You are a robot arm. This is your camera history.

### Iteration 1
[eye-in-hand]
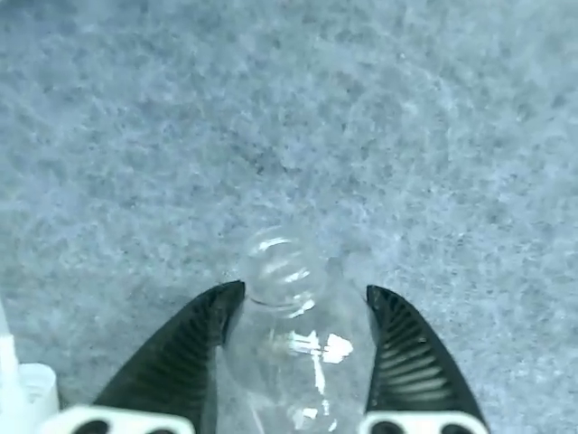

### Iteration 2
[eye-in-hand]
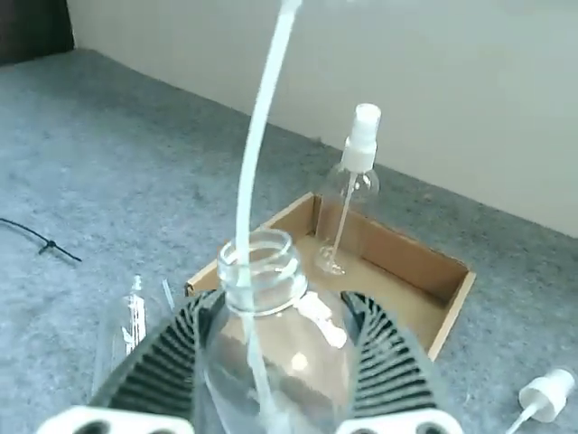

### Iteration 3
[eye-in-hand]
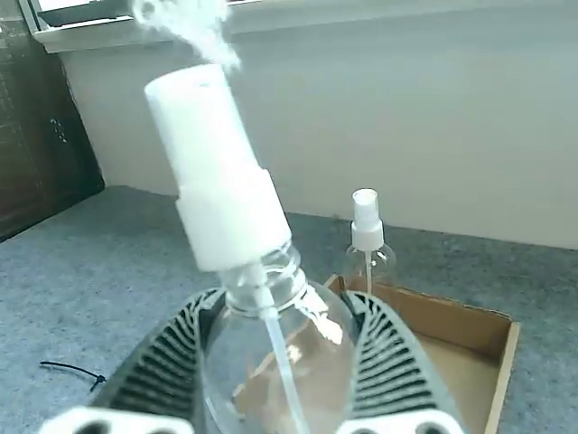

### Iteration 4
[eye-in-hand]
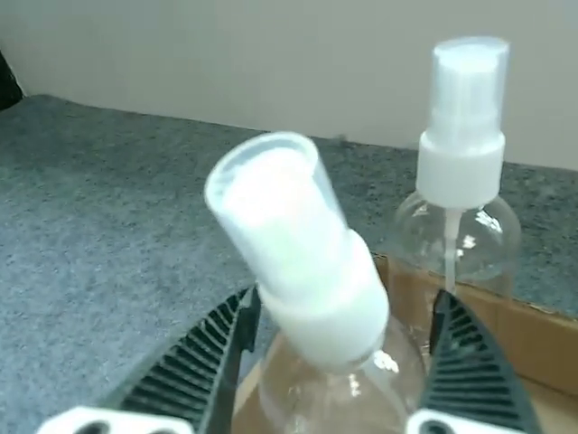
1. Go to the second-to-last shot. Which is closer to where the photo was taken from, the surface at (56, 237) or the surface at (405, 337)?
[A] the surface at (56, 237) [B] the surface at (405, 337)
[B]
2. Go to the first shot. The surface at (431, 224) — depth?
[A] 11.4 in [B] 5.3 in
[B]
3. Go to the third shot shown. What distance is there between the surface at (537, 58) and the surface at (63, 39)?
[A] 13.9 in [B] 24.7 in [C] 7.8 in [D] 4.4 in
[B]
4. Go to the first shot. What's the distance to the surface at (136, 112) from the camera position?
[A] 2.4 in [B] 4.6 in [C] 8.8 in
[B]
